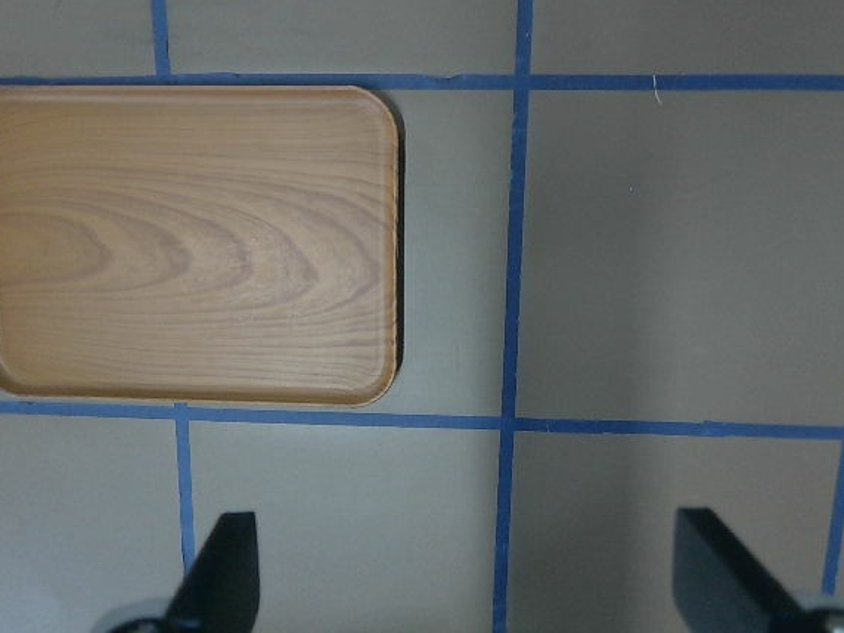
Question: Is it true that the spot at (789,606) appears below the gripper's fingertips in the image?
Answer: Yes.

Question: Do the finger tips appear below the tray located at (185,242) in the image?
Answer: Yes.

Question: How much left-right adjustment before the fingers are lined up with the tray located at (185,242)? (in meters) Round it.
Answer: Left 0.17 m.

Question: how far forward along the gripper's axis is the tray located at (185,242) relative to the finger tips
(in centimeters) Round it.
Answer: 33 cm.

